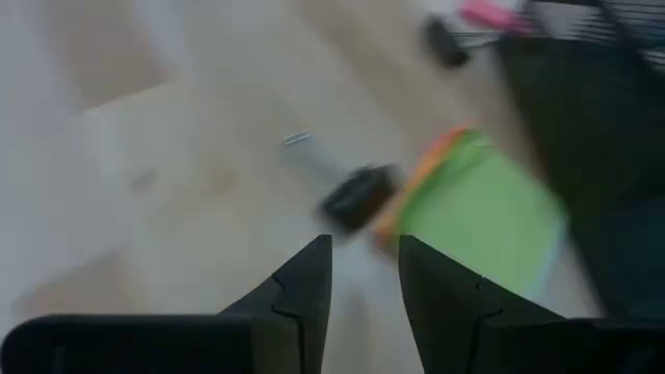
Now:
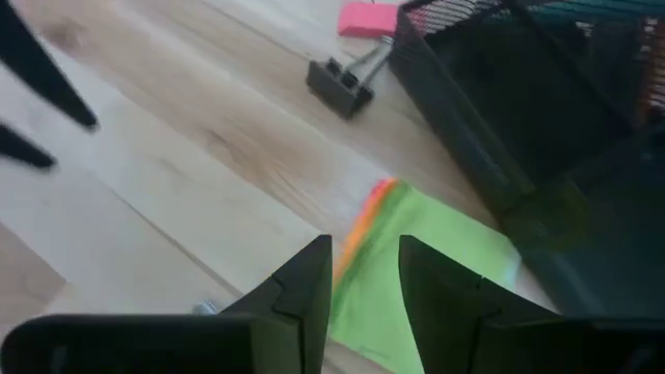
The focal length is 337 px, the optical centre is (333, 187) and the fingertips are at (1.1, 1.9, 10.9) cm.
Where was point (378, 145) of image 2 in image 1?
[465, 97]
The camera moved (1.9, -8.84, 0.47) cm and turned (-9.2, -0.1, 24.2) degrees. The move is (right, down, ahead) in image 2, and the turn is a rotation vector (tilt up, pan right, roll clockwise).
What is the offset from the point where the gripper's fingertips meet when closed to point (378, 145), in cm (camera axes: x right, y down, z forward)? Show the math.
In image 1: (465, 97)
Lens distortion: small
With the camera's turn undone = (465, 97) rotated by (9.2, 0.1, -24.2) degrees = (411, -14)
Disparity in y = -14 - 145 = -159 px
Pixels from centre = -14 - 187 = -201 px
Depth = (focal length * move down - pixels from centre * move ahead) / disparity = (337 * (-8.84) - (-201) * 0.47) / (-159) = (-2979.08 - (-94.47)) / (-159) = -2884.61 / (-159) = 18.1 cm
Right of the camera = (x - centre x) * depth / focal length = (378 - 333) * 18.1 / 337 = 2.4 cm
Down from the camera = (y - centre y) * depth / focal length = (145 - 187) * 18.1 / 337 = -2.3 cm
Offset = (right, down, depth) - fingertips = (2.4, -2.3, 18.1) - (1.1, 1.9, 10.9) = (1.3, -4.2, 7.2) cm
Is that point where the fingertips would close? no
